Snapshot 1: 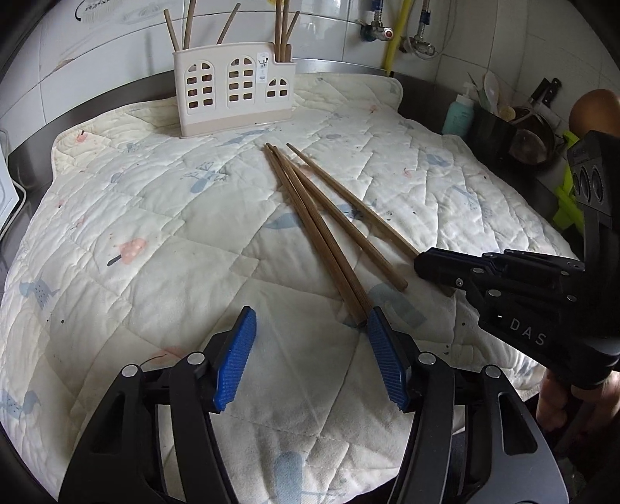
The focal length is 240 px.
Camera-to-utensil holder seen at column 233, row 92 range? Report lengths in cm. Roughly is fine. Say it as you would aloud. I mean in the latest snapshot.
Twenty-eight centimetres
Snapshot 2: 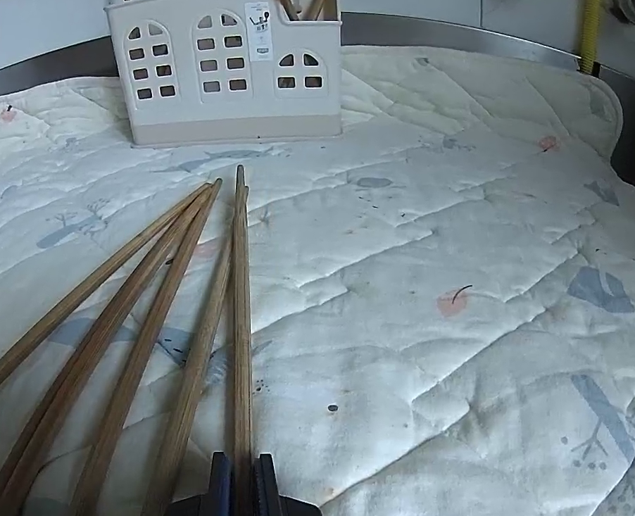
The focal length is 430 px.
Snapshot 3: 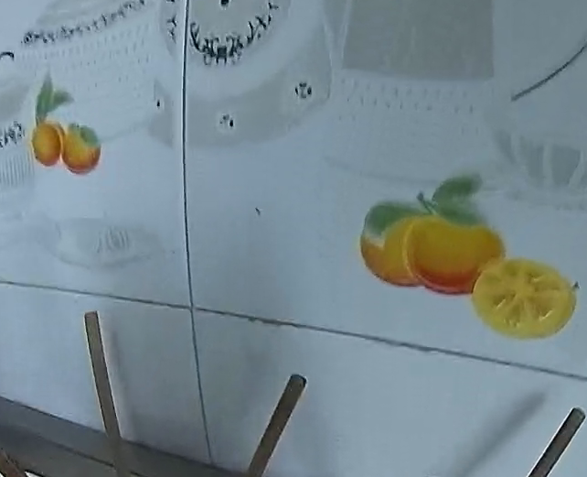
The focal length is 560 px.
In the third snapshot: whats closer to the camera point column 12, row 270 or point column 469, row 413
Point column 469, row 413
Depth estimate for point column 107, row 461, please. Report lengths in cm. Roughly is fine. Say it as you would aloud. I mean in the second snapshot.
Eleven centimetres
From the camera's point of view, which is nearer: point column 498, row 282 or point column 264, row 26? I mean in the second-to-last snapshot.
Point column 498, row 282
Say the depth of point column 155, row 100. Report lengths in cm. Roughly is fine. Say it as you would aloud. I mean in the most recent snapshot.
Twenty-nine centimetres
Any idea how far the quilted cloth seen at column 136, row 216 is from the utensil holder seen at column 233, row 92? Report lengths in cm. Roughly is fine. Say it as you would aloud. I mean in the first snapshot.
Twenty-four centimetres
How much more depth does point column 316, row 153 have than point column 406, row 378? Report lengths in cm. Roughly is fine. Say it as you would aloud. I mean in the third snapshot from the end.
Twenty-one centimetres
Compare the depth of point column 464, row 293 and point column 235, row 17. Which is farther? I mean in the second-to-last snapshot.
Point column 235, row 17
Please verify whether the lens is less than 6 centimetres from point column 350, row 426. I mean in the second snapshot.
No
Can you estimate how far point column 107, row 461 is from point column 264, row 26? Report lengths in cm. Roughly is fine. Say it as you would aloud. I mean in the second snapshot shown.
Thirty-two centimetres
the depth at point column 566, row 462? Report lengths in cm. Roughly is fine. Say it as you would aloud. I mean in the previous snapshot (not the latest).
Twelve centimetres
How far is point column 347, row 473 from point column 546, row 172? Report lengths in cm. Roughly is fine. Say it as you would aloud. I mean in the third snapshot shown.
Twenty centimetres
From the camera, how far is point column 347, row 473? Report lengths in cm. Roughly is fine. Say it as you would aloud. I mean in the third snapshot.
Thirty centimetres
